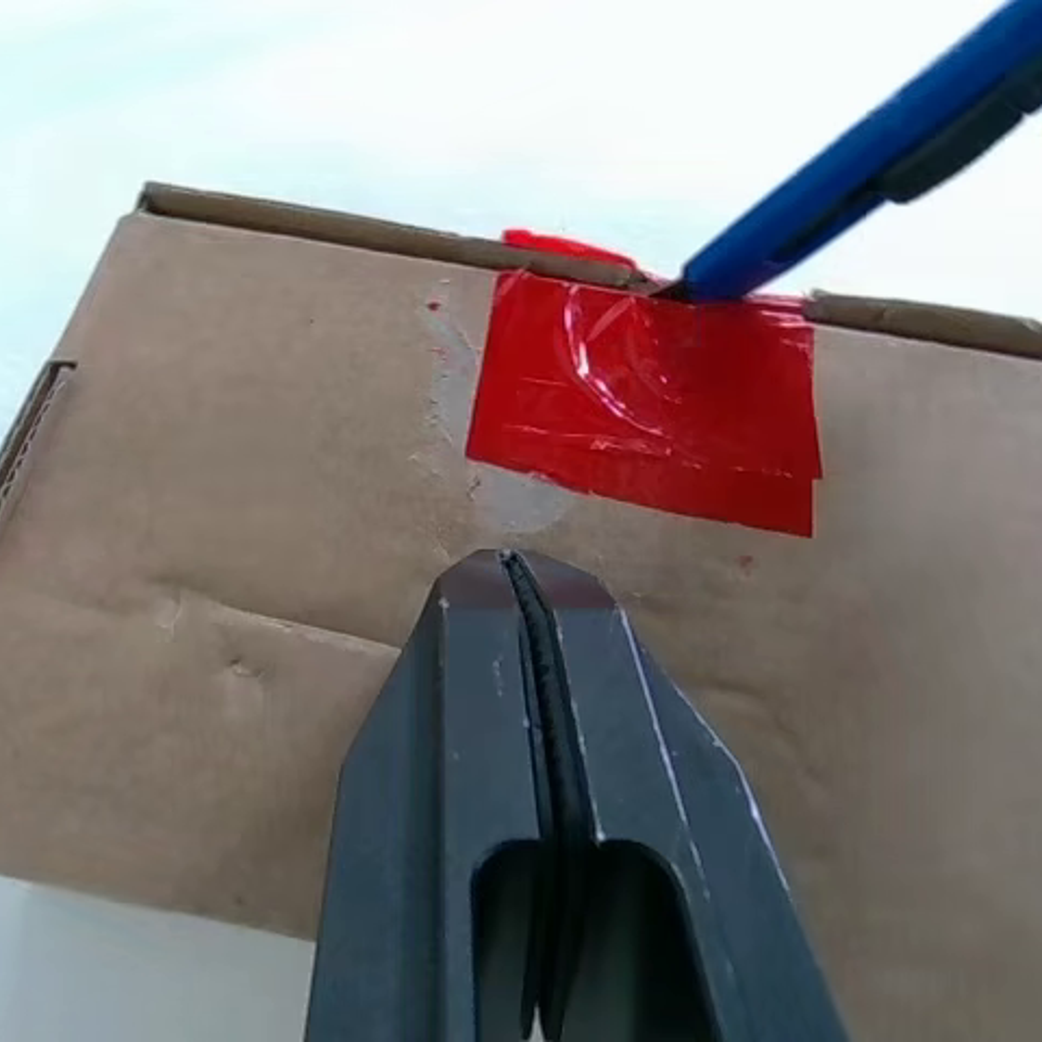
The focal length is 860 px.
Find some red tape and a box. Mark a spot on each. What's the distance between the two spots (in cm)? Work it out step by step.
Red tape: pixel (674, 407), depth ≈ 12.0 cm
Box: pixel (229, 493), depth ≈ 11.0 cm
Offset across the image ≈ 6.1 cm
Depth offset = 12.0 - 11.0 = 1.0 cm
Distance = sqrt(offset across the image^2 + depth offset^2) = sqrt(6.1^2 + 1.0^2) = 6.2 cm
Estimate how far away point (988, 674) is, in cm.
10.1
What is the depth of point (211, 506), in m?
0.11
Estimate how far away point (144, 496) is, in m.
0.11
